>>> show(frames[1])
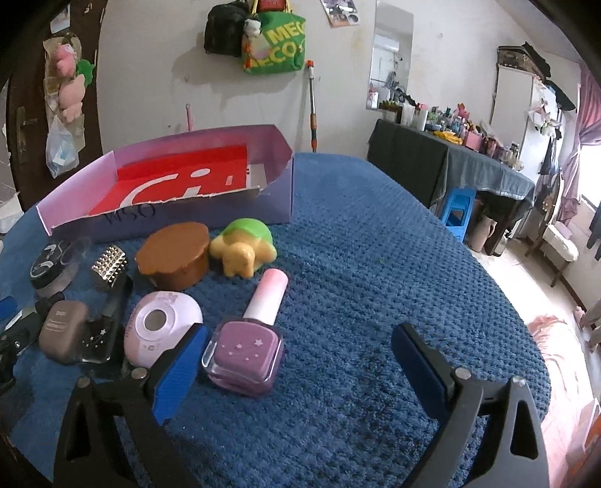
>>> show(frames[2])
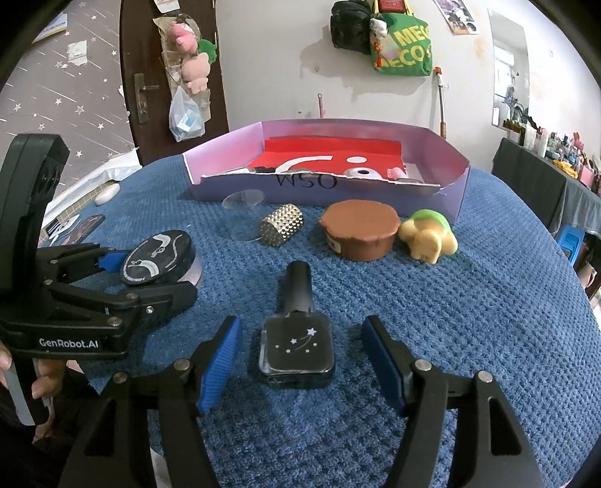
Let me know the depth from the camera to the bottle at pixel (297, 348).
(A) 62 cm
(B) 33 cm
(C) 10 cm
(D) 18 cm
C
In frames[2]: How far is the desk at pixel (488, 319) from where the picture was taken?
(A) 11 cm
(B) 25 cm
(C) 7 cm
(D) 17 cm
A
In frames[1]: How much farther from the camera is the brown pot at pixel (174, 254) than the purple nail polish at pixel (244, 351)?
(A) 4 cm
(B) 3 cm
A
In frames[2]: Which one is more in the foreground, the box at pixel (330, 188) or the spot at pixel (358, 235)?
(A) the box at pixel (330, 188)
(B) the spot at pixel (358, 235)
B
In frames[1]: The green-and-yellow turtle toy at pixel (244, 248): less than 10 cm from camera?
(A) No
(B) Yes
A
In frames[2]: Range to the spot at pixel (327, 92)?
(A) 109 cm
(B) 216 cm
A
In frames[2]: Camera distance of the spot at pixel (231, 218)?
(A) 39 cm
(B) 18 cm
B
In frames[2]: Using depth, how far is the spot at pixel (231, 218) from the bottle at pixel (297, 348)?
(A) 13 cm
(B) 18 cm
A
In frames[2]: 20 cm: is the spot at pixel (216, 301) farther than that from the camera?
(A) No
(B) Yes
A
